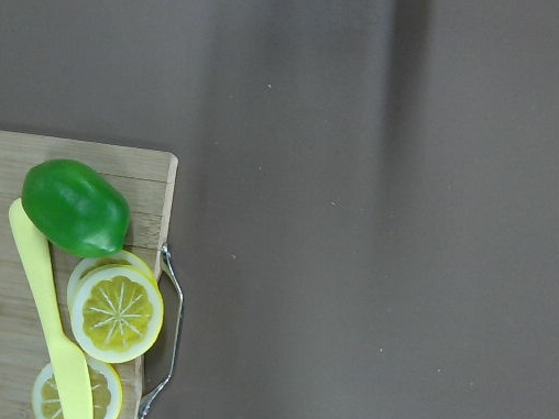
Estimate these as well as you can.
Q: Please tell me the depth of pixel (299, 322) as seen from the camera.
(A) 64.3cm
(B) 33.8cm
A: (B)
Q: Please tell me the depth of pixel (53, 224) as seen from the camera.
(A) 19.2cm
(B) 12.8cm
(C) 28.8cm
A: (C)
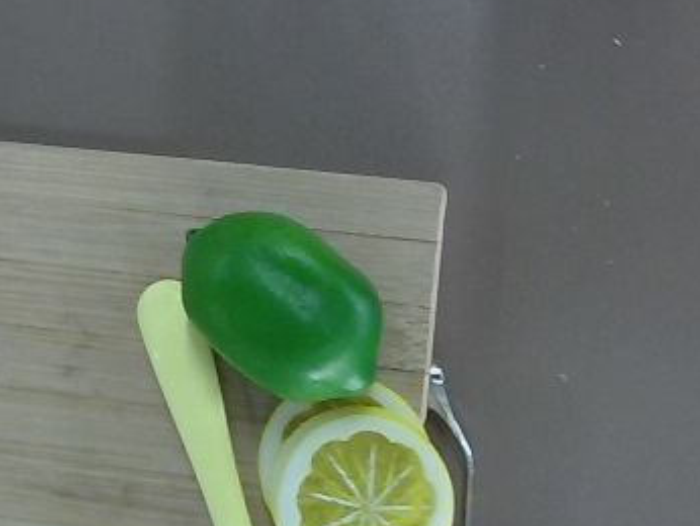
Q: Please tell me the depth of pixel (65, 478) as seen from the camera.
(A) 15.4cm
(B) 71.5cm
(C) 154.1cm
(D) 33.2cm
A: (D)
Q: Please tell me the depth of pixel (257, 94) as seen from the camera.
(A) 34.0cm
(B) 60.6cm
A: (A)
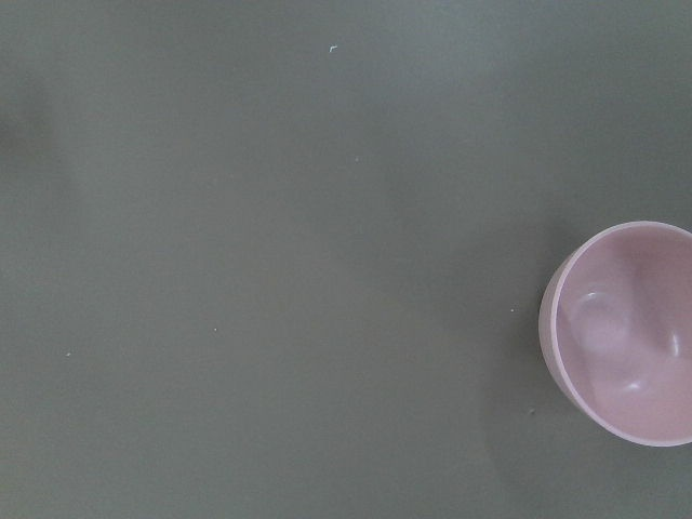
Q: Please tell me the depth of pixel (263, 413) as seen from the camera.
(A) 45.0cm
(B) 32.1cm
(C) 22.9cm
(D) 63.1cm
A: (B)
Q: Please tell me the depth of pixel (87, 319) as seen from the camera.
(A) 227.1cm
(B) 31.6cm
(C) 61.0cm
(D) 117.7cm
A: (B)
